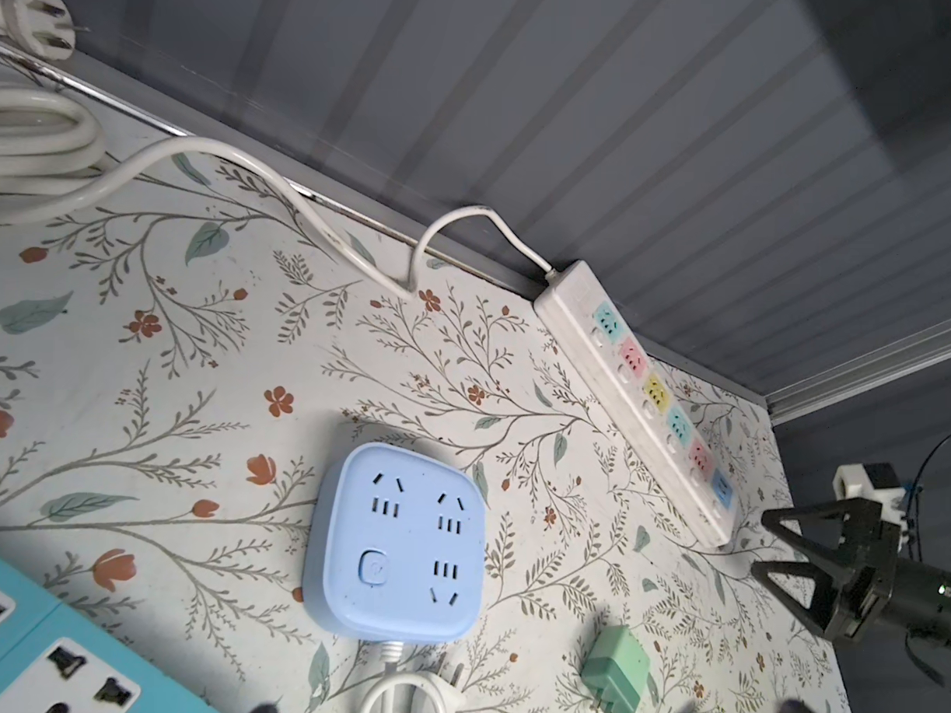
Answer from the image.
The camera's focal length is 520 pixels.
If a robot mixed up left and right and fetched what it thought was the left one of the plug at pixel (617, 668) and the blue square socket block at pixel (394, 560) in this image, which would it bring, the blue square socket block at pixel (394, 560) or the plug?
A) the blue square socket block B) the plug
=> B) the plug
Which wording, closer to or farther from, turns 'the white power strip is ___ the lens than the blue square socket block at pixel (394, 560)' into an incorrect statement?
A) farther from B) closer to
=> B) closer to
To crop this photo so the plug is cut out but the blue square socket block at pixel (394, 560) stays in, which side should be trimmed: right or left?
A) right B) left
=> A) right
Which of the blue square socket block at pixel (394, 560) or the plug would be the wrong answer to 'which is bigger in real life?'
A) the plug B) the blue square socket block
=> A) the plug
If a printer prints this photo starting from its top edge, which of the blue square socket block at pixel (394, 560) or the plug gets printed first?
A) the blue square socket block B) the plug
=> A) the blue square socket block
